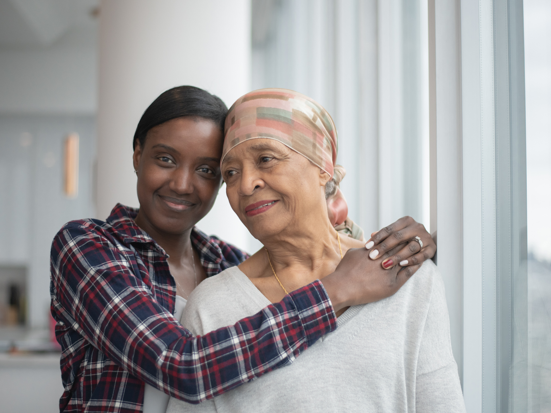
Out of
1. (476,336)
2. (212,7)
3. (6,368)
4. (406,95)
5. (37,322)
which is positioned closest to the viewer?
(476,336)

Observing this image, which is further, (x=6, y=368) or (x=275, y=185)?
(x=6, y=368)

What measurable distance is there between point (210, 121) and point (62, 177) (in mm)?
4494

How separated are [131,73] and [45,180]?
364cm

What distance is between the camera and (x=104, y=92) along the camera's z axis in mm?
2368

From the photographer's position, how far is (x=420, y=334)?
3.57 ft

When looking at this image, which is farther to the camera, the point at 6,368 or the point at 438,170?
the point at 6,368

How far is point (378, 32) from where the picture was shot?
186cm

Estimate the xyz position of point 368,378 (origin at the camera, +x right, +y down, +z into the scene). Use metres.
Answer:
(0.21, 0.38, 1.08)

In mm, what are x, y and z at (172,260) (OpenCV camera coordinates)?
(-328, 171, 1562)

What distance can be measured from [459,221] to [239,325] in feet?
2.01

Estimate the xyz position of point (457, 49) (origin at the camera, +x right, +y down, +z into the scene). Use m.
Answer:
(0.47, -0.40, 1.26)

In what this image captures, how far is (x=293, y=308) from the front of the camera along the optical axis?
1036 millimetres

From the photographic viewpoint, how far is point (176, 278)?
153cm

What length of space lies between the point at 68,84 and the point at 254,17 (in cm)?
246

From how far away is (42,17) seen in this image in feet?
15.1

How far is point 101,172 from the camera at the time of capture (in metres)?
2.39

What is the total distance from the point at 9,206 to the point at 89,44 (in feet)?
6.44

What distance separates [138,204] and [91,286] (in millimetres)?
1165

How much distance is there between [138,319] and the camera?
108 centimetres

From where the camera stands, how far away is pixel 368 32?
190 cm

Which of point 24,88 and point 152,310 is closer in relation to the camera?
point 152,310

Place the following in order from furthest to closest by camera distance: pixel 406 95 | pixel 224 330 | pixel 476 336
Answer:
pixel 406 95 > pixel 476 336 > pixel 224 330
